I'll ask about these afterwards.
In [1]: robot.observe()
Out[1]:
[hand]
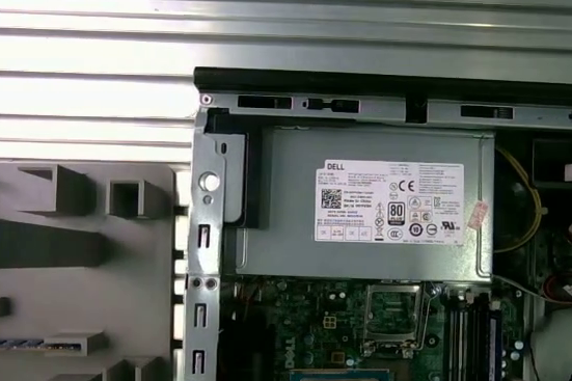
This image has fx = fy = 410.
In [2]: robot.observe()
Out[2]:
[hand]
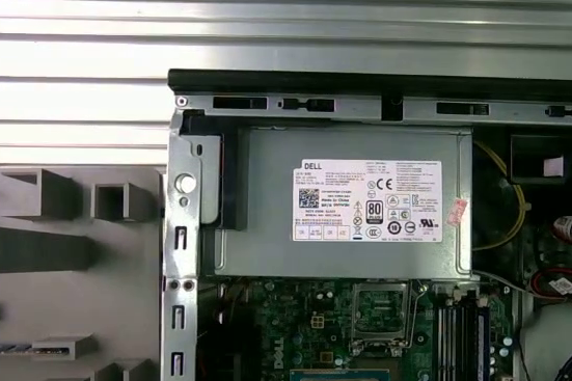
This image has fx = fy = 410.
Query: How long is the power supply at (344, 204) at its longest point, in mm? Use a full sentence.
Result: Along its longest axis, the power supply at (344, 204) measures 116 millimetres.
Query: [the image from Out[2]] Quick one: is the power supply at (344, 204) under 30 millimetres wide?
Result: No.
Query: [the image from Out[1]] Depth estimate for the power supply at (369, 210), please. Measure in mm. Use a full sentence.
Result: The power supply at (369, 210) is at a depth of 213 millimetres.
